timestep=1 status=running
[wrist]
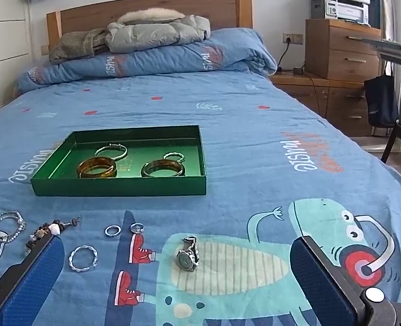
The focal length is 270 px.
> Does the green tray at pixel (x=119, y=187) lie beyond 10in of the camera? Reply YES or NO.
YES
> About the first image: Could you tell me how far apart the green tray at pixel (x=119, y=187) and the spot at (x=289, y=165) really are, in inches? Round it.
12in
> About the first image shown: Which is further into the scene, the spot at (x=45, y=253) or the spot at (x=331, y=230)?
the spot at (x=331, y=230)
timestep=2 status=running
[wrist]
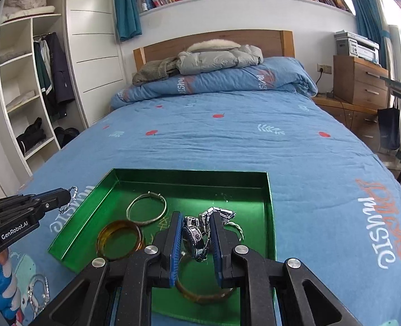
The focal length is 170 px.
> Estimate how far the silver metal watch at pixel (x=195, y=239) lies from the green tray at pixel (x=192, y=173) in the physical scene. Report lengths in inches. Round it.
8in
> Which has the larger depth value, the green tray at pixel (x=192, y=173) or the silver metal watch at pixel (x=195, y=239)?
the green tray
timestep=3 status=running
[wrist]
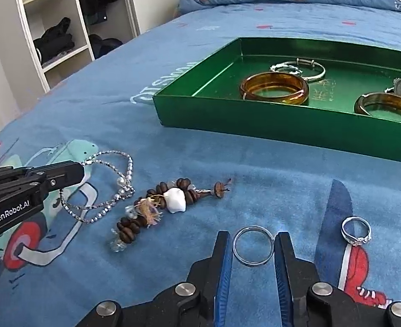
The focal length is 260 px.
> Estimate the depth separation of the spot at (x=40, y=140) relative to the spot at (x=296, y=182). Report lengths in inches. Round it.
8in
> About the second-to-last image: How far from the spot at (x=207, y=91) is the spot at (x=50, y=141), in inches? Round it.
51in
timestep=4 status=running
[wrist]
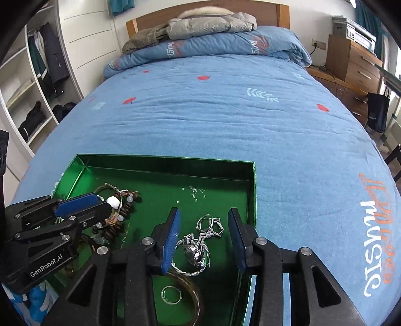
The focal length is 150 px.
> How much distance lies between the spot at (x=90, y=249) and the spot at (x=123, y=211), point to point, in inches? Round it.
3in
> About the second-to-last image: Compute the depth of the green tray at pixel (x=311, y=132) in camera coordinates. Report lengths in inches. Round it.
7in
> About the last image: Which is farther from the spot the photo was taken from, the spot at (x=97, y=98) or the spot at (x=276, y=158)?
the spot at (x=97, y=98)
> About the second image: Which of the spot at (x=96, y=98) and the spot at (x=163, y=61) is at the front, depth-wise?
the spot at (x=163, y=61)
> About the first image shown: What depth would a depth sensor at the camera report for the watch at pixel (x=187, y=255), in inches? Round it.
12in
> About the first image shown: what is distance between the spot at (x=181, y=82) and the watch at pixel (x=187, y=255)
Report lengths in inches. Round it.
42in
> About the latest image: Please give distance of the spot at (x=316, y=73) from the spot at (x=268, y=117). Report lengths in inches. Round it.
45in
